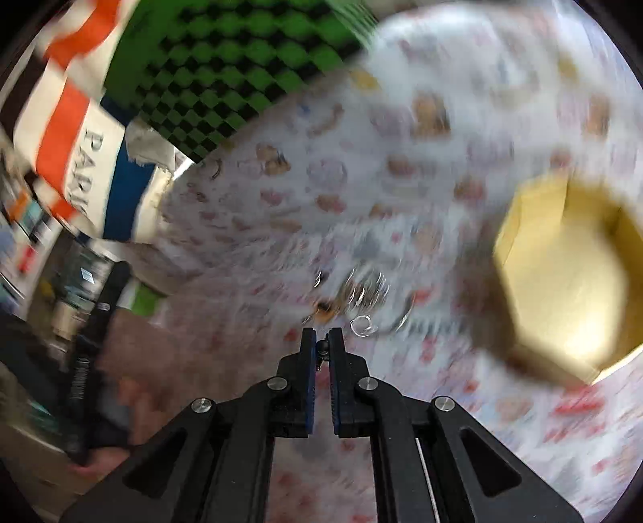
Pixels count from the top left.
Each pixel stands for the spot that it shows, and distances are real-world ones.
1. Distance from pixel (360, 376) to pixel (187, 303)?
It comes to 37.2 centimetres.
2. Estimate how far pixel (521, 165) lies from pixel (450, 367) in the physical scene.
I'd say 14.6 centimetres.
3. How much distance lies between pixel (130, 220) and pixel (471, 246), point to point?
43.4 centimetres or so.
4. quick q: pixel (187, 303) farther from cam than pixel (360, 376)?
yep
